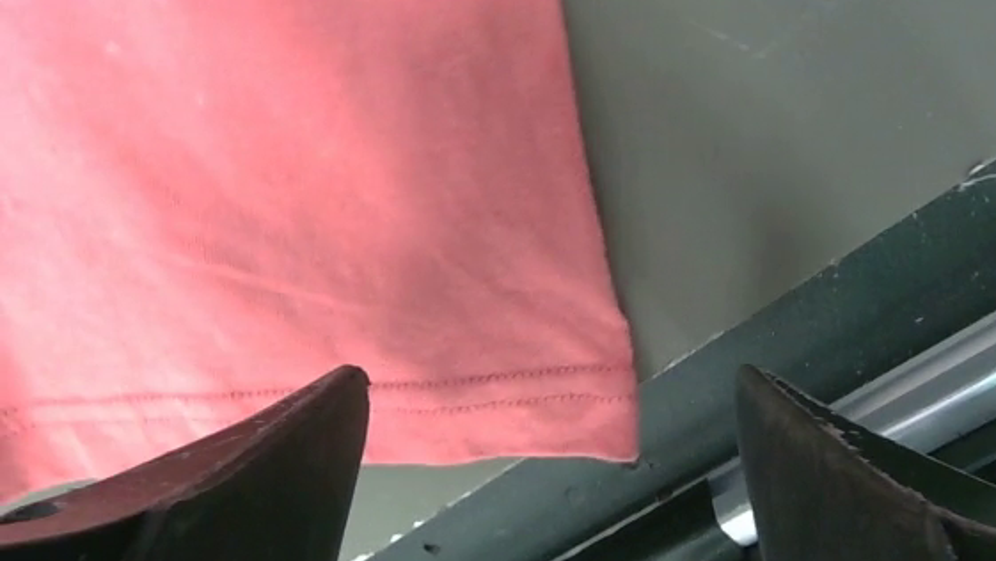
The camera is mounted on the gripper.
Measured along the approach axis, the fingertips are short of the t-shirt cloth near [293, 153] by 3.2 cm.
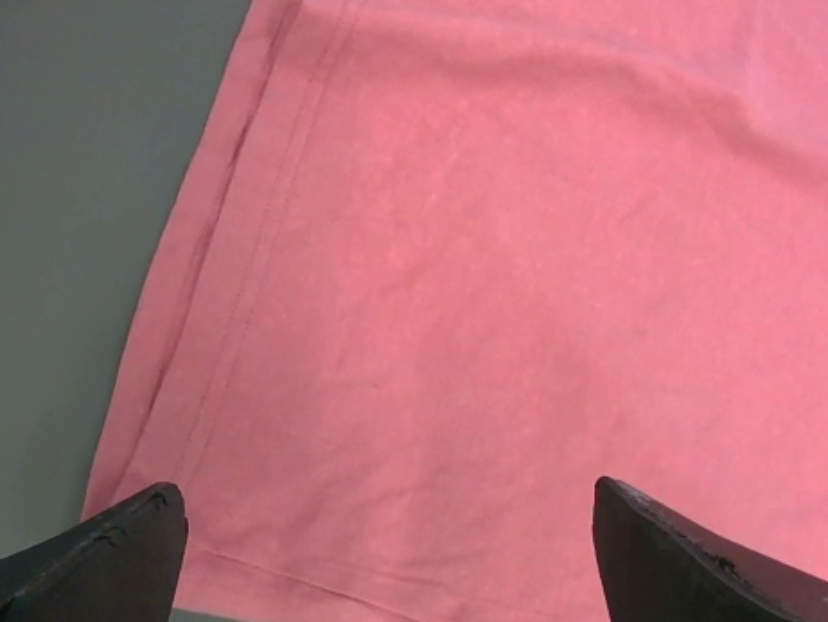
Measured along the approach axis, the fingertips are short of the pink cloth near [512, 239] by 15.1 cm.
